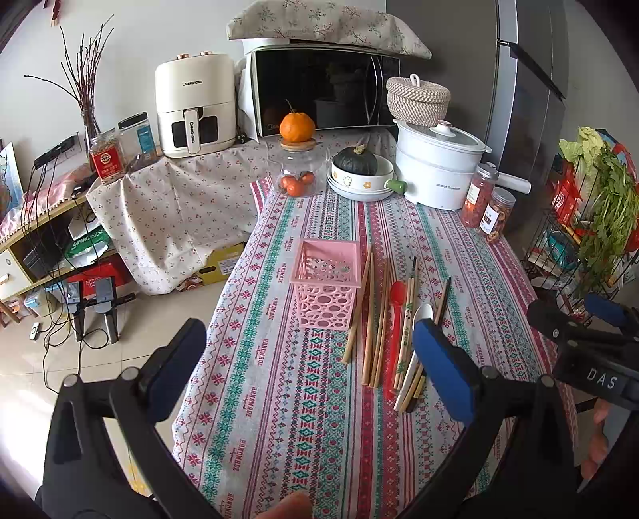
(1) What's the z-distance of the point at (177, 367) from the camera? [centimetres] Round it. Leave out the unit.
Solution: 7
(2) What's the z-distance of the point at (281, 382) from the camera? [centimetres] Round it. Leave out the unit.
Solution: 26
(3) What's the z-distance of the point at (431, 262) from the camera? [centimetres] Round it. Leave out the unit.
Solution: 41
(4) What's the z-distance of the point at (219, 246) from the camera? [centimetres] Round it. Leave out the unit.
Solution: 69
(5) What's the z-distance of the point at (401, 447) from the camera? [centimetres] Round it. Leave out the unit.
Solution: 19
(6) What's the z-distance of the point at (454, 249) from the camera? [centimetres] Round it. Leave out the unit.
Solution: 44
